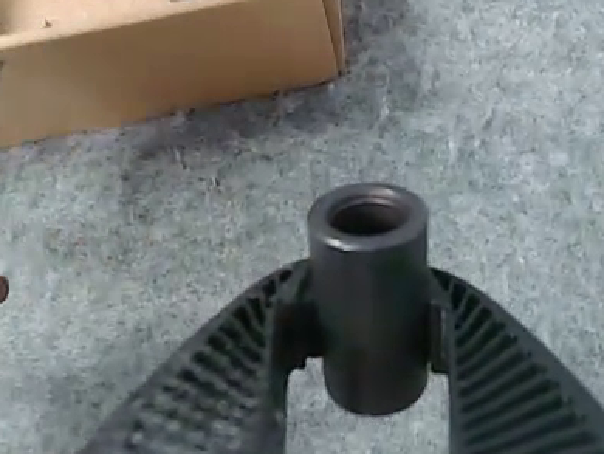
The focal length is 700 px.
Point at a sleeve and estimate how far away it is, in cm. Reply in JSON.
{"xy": [369, 301], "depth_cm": 11.4}
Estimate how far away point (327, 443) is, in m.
0.249
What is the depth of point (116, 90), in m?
0.291
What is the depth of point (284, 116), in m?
0.308
